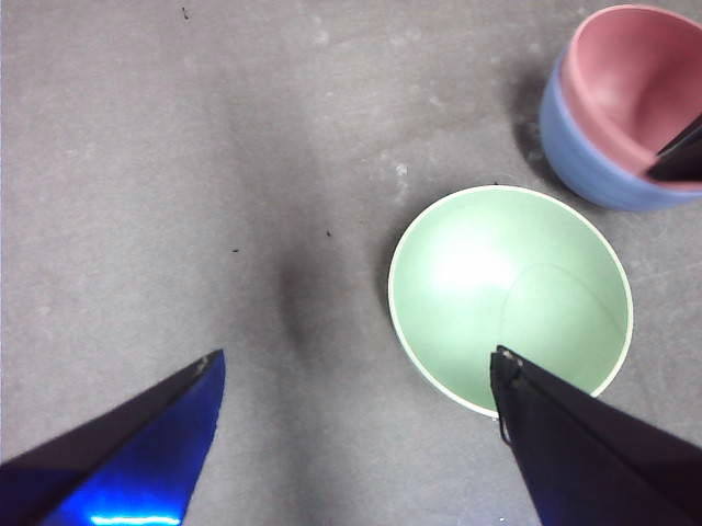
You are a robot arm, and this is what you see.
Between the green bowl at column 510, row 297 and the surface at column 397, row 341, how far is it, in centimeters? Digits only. 9.0
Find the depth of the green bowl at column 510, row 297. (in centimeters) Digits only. 37.0
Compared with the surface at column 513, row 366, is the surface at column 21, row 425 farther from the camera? Yes
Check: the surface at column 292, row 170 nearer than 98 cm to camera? Yes
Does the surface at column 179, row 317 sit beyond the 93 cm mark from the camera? No
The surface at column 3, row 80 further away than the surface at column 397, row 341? Yes
